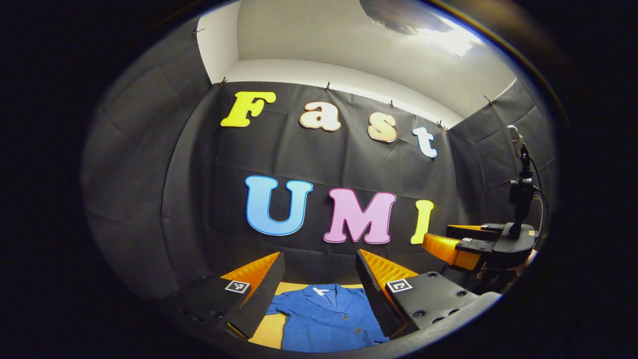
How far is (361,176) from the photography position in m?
0.74

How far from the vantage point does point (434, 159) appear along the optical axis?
79.8 cm

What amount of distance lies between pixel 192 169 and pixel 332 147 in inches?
29.36

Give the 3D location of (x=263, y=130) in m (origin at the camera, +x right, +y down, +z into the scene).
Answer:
(-0.281, -0.310, 0.736)

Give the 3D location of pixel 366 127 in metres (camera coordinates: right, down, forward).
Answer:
(0.261, -0.349, 0.790)

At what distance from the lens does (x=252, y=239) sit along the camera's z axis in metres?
0.66

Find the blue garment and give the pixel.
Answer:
(326, 319)

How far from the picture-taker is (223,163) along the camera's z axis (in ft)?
2.25

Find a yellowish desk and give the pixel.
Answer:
(264,329)

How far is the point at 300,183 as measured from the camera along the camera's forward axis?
703 mm

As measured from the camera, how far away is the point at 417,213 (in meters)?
0.73

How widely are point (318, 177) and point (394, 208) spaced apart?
1.381 feet

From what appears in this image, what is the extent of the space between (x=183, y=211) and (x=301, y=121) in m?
0.81

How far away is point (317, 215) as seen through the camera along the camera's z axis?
2.284 feet

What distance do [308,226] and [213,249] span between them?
532 mm

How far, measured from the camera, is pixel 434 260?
0.67 meters
